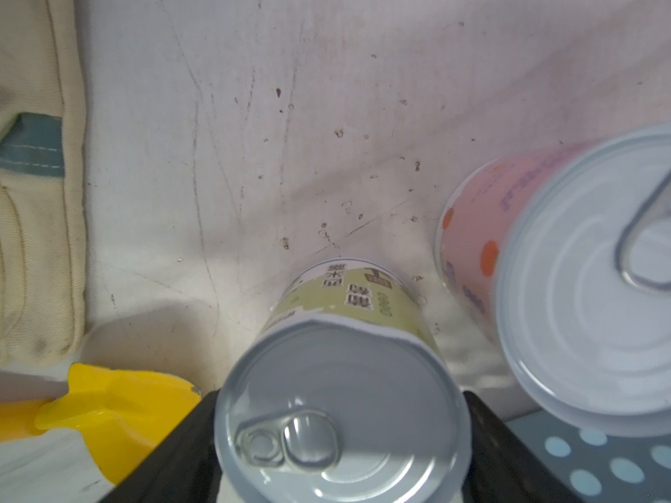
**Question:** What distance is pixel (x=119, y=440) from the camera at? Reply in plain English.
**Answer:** 160 mm from the camera.

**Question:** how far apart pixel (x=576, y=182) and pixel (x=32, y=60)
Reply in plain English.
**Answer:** Around 191 mm, point to point.

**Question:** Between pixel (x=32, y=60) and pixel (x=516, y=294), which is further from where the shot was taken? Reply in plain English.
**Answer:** Pixel (x=32, y=60) is the farther one.

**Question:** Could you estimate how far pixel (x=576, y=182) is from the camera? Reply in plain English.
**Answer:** Roughly 65 mm.

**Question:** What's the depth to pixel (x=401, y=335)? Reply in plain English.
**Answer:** Close to 77 mm.

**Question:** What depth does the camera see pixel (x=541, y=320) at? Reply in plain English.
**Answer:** Depth: 72 mm.

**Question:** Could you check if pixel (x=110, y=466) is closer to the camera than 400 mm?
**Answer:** yes

